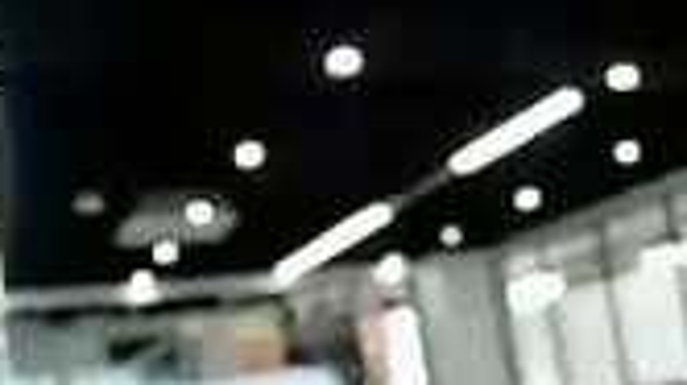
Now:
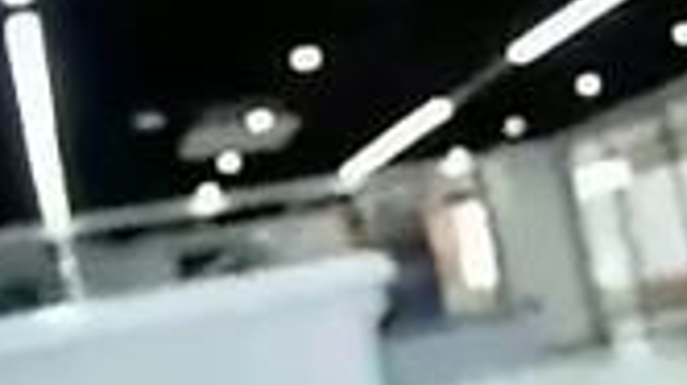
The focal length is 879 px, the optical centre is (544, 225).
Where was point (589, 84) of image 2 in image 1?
[529, 198]
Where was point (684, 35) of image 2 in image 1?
[626, 153]
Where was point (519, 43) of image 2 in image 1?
[461, 153]
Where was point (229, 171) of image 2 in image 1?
[165, 261]
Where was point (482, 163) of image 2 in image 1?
[416, 271]
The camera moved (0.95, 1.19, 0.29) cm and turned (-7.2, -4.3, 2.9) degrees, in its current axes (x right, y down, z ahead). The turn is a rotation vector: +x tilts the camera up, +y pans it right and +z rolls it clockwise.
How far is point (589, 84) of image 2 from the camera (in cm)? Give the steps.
Same point in image 1: (529, 198)
Lens distortion: small
Without the rotation = (529, 198) rotated by (7.2, 4.3, -2.9) degrees = (591, 85)
Disparity in x = 591 − 589 = 2 px, too small to triangulate
Depth by eye ≈ 550.6 cm
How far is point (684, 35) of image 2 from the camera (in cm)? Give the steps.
Same point in image 1: (626, 153)
Lens distortion: small
Without the rotation = (626, 153) rotated by (7.2, 4.3, -2.9) degrees = (689, 33)
Disparity in x = 689 − 684 = 5 px, too small to triangulate
Depth by eye ≈ 542.7 cm
